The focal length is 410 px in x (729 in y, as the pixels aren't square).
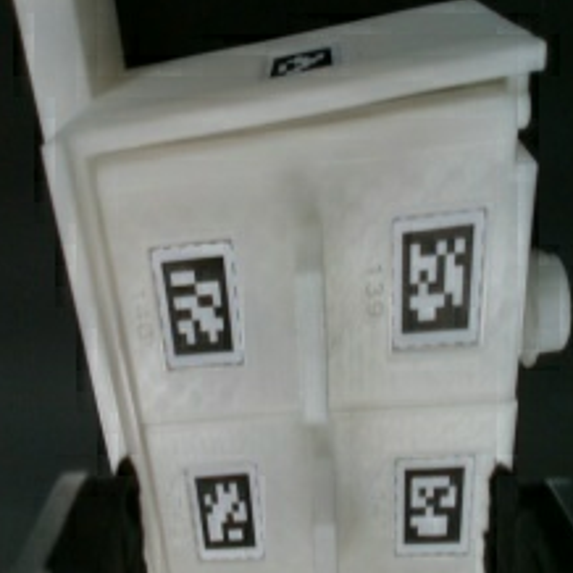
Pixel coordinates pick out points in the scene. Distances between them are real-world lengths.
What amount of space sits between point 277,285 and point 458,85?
0.059 meters

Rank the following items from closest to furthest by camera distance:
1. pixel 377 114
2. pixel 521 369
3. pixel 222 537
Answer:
1. pixel 377 114
2. pixel 222 537
3. pixel 521 369

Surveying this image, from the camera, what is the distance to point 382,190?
0.117 meters

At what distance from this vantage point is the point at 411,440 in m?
0.138

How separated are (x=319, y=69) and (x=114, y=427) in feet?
0.304

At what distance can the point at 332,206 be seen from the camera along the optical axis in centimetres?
11.9

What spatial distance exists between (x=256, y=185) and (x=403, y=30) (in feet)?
0.198

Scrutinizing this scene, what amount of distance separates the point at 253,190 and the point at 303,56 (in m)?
0.036

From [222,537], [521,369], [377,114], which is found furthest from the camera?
[521,369]

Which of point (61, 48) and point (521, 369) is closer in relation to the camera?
point (61, 48)

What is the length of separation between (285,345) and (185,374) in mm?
34

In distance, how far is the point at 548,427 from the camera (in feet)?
0.663

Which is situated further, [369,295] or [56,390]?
[56,390]

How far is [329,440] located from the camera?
0.459 ft

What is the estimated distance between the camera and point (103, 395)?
0.446 feet

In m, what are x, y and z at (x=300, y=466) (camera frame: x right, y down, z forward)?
(0.005, 0.035, 0.144)

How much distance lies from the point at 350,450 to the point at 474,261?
5.2 cm

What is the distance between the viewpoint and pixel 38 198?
0.604 ft

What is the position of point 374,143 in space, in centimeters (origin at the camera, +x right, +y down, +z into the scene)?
(2.4, -2.2, 11.3)

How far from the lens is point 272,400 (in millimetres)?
138

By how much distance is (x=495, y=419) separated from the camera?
133mm

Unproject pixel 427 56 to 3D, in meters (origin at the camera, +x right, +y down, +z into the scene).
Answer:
(0.037, -0.034, 0.110)

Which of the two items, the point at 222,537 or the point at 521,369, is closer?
the point at 222,537
